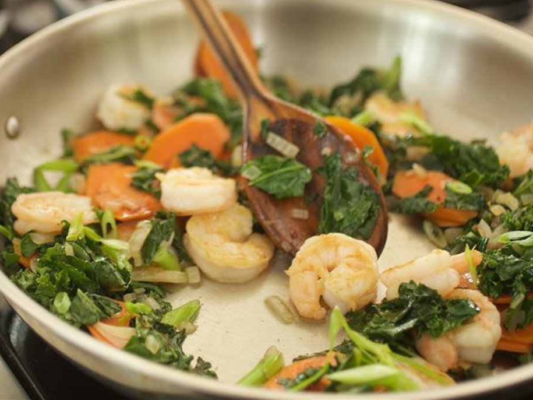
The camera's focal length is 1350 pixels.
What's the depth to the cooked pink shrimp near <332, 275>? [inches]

About 21.8 inches.

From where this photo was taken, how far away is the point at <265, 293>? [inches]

About 23.1 inches.

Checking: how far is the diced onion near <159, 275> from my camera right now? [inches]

About 23.1 inches.

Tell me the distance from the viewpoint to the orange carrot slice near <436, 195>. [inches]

About 24.6 inches.

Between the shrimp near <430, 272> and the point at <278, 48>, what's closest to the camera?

The shrimp near <430, 272>.

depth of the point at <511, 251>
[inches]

About 22.5 inches.

